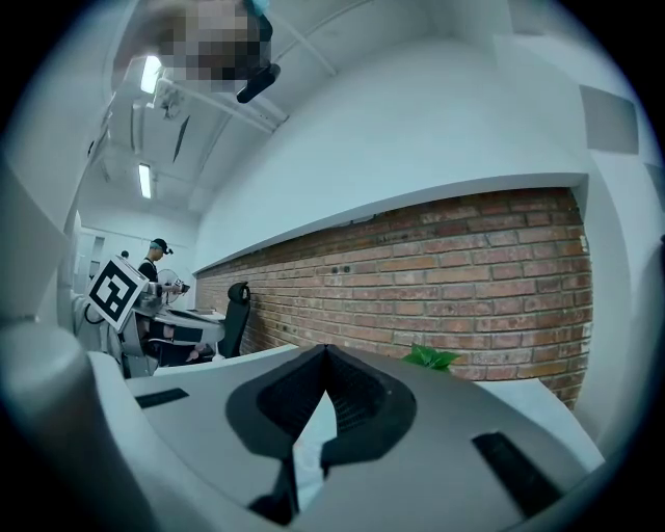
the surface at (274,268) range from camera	1.12 m
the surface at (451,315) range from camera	0.46 m
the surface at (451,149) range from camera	0.40 m
